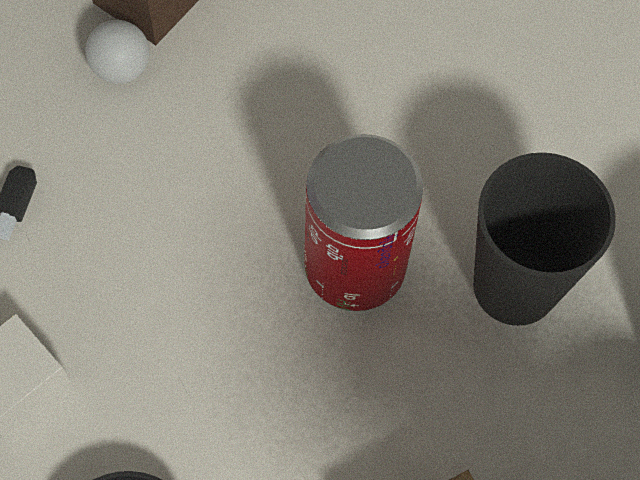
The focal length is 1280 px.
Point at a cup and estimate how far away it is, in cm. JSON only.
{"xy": [538, 234], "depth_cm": 81.0}
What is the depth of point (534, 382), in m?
0.800
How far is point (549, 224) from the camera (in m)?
0.795
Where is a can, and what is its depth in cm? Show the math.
Pixel: (360, 220)
Endpoints: (305, 220), (416, 224)
Span in the image = √((416 − 305)² + (224 − 220)²) = 111 px
Physical span ≈ 6.4 cm
Distance = focal length × physical span ÷ span in the image = 1280 × 6.4 ÷ 111 = 73.8 cm
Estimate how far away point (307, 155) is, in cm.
86.0
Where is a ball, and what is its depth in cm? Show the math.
Pixel: (117, 51)
Endpoints: (95, 29), (139, 73)
Span in the image = √((139 − 95)² + (73 − 29)²) = 62 px
Physical span ≈ 4.1 cm
Distance = focal length × physical span ÷ span in the image = 1280 × 4.1 ÷ 62 = 84.6 cm
